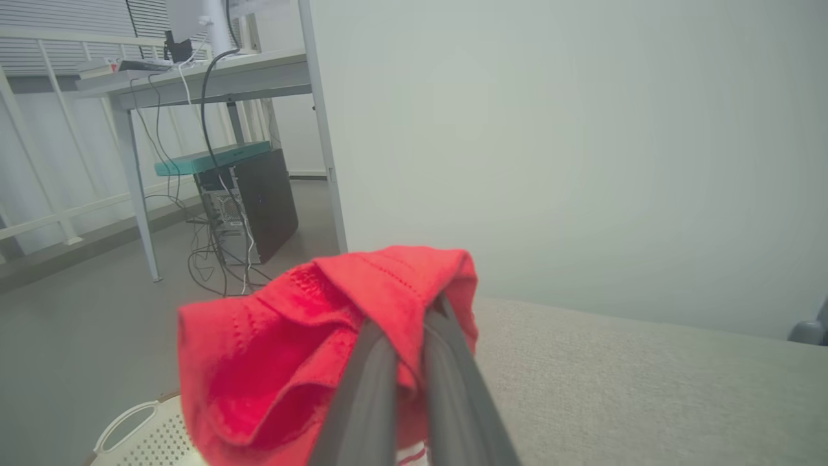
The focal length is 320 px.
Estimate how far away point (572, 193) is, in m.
0.604
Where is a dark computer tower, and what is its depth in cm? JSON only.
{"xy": [257, 178], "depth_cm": 151.9}
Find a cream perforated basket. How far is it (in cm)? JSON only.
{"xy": [156, 445], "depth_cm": 60.4}
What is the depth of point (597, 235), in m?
0.619
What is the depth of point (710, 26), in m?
0.440
